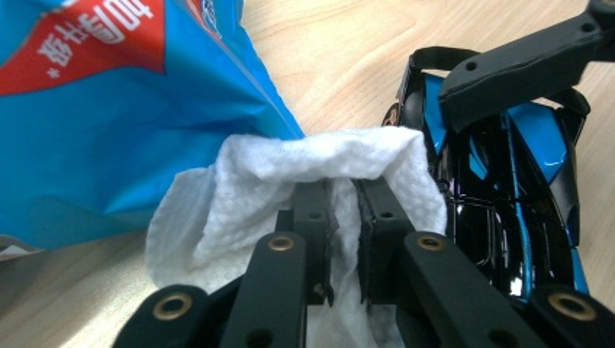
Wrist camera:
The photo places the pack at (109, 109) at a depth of 6 centimetres.
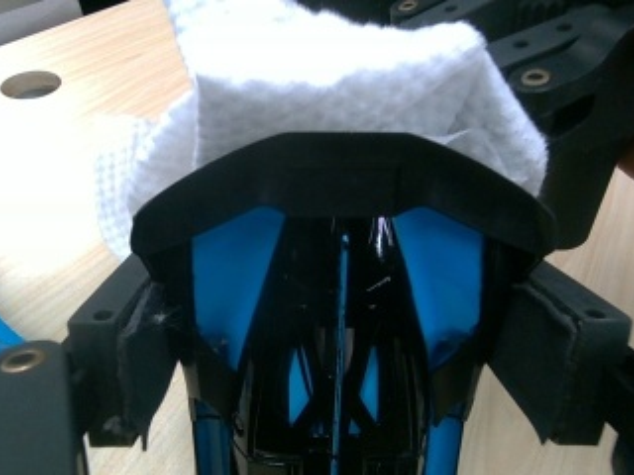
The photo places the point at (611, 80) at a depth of 9 centimetres.
